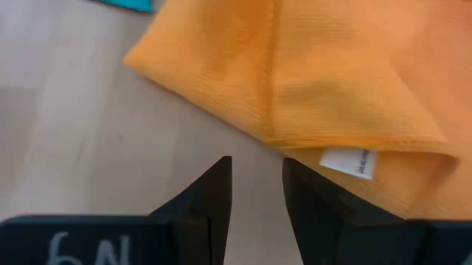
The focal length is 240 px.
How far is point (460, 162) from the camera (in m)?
0.112
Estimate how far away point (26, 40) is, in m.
0.162
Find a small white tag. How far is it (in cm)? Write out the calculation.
Pixel: (352, 161)
Endpoints: (322, 155), (375, 166)
Size in pixels = sqrt((375 - 322)^2 + (166 - 155)^2) = 54 px
Physical size: about 2.5 cm
Distance from the camera = focal length * physical size / size in pixels = 240 * 2.5 / 54 = 11.1 cm
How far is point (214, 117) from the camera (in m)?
0.136
